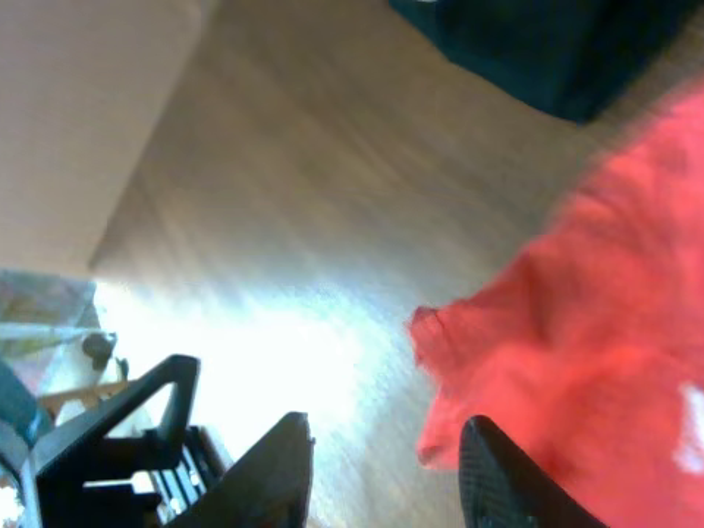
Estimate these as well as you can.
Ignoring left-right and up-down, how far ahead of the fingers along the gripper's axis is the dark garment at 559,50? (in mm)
236
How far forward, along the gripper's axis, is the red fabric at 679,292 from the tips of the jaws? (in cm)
14.9
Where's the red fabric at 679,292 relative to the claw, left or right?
right
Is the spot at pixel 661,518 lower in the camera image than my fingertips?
yes
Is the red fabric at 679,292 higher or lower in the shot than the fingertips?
higher
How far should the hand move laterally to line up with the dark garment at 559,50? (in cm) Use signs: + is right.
10.2
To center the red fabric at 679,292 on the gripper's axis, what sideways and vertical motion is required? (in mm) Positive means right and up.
[155, -47]
